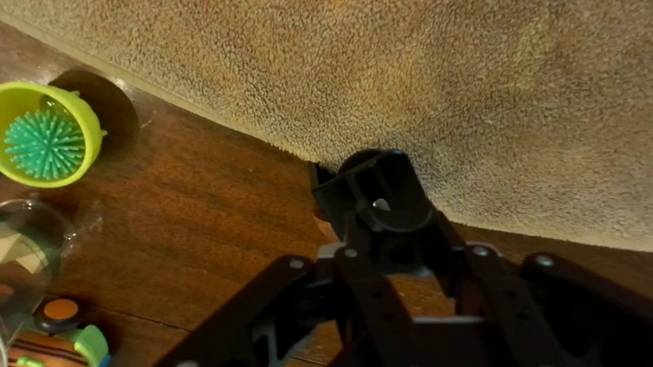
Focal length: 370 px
Prompt: Depth to point x=350, y=153, please.
Response: In this image, the depth of point x=350, y=153 is roughly 25.0 cm.

Prompt: Which sits in front relative to the camera, the black clamp at pixel x=375, y=190 or point x=325, y=225?
Response: Between point x=325, y=225 and the black clamp at pixel x=375, y=190, the nearer to the camera turns out to be the black clamp at pixel x=375, y=190.

Prompt: Roughly how far is the black clamp at pixel x=375, y=190 from point x=350, y=153 in the actual scene?
Response: The real-world distance between the black clamp at pixel x=375, y=190 and point x=350, y=153 is approximately 7.1 cm.

Prompt: What's the distance between point x=325, y=225 and point x=219, y=201?
Response: The vector from point x=325, y=225 to point x=219, y=201 has a length of 7.7 cm.

Prompt: How much distance separates the camera from point x=52, y=112?
Response: In this image, the depth of point x=52, y=112 is roughly 21.1 cm.

Prompt: Not the pixel distance, the real one: how far is point x=542, y=248 from point x=566, y=184?
Response: Measured point to point, point x=542, y=248 and point x=566, y=184 are 6.2 cm apart.

Prompt: depth of point x=75, y=307
Response: Relative to the camera, point x=75, y=307 sits at a depth of 27.6 cm.

